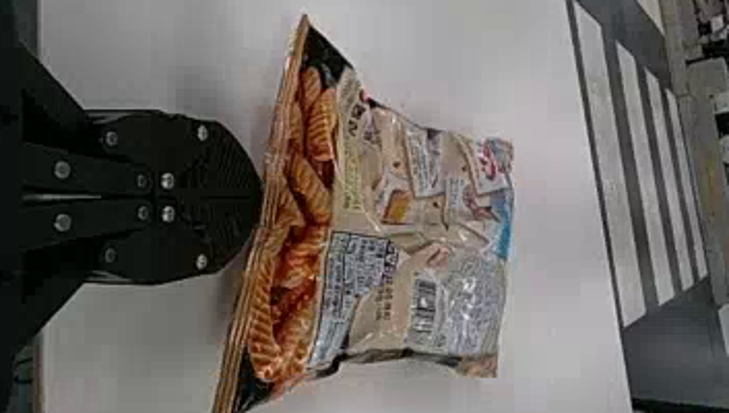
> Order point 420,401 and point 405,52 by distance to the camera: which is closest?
point 420,401
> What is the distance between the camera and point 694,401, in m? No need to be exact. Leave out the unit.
3.8
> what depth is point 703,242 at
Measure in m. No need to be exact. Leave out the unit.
5.1
